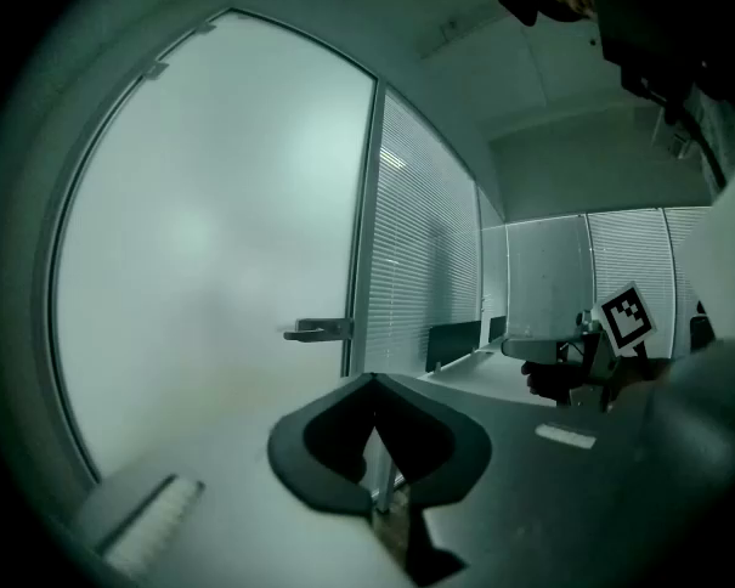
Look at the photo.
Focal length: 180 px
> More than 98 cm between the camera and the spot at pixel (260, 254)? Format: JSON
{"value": false}
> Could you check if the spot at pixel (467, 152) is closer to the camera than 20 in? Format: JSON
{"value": false}
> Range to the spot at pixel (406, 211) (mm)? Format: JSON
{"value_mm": 735}
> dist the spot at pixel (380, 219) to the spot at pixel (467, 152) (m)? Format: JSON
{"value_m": 1.315}
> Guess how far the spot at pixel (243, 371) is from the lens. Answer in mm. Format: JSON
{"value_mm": 399}
